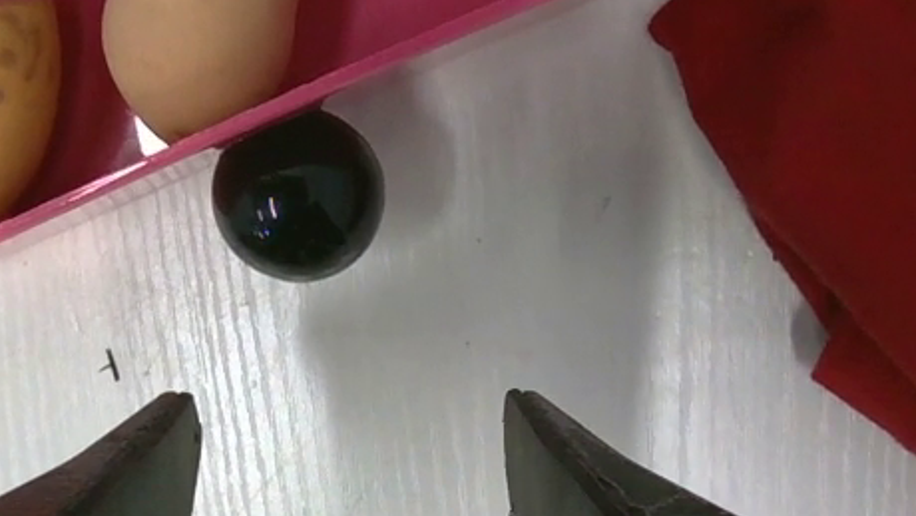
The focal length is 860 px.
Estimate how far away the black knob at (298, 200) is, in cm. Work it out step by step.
Physical size: about 2.9 cm
Endpoints: (223, 236), (376, 165)
Size in pixels = sqrt((376 - 223)^2 + (236 - 165)^2) = 169 px
Distance = focal length * physical size / size in pixels = 860 * 2.9 / 169 = 14.8 cm
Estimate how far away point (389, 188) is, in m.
0.17
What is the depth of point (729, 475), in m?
0.17
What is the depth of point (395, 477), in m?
0.18
